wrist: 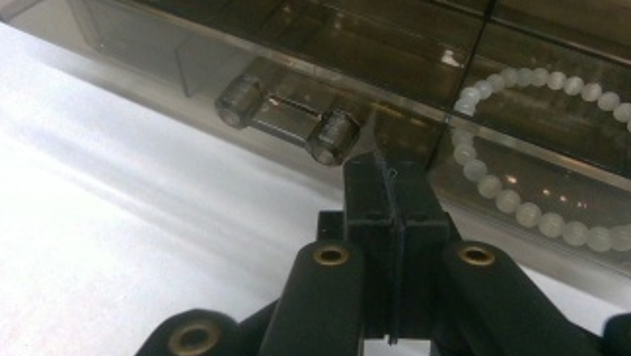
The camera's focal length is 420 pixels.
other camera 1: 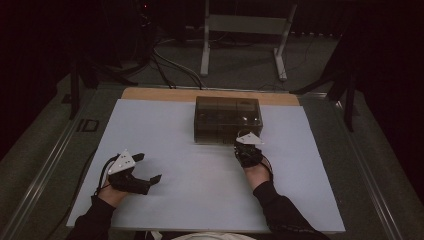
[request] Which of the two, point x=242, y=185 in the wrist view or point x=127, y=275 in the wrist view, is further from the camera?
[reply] point x=242, y=185 in the wrist view
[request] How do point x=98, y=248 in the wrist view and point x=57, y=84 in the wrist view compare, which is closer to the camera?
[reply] point x=98, y=248 in the wrist view
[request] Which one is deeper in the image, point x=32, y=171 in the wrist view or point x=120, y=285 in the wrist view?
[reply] point x=32, y=171 in the wrist view
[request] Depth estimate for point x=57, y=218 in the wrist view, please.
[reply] 14.4 centimeters
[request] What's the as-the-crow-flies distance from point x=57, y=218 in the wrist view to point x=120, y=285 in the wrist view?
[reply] 3.4 centimeters
